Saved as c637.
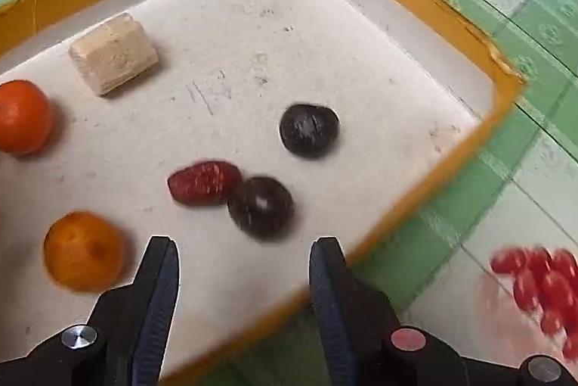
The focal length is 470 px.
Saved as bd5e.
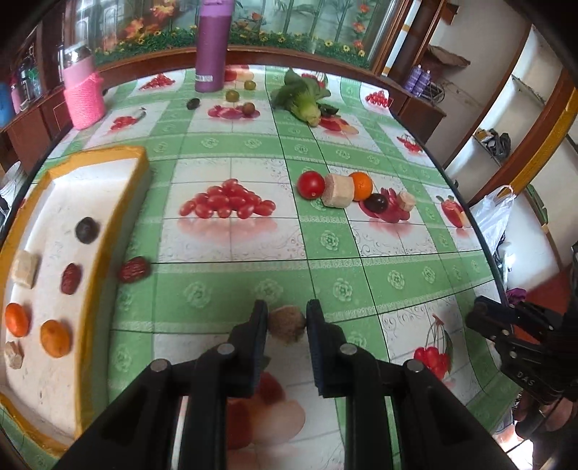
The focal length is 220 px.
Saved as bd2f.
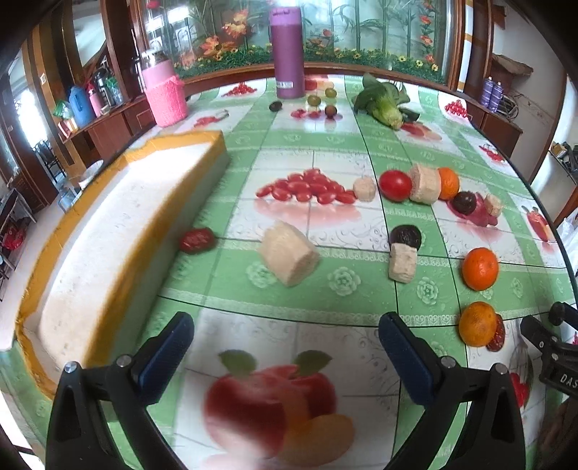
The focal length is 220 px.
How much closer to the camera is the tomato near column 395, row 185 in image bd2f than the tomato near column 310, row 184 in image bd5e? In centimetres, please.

4.5 cm

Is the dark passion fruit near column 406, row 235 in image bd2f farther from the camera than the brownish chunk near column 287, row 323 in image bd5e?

Yes

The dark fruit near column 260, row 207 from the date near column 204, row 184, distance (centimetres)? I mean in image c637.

Approx. 2.6 cm

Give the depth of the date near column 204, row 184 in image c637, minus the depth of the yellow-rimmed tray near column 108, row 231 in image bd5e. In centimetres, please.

6.2 cm

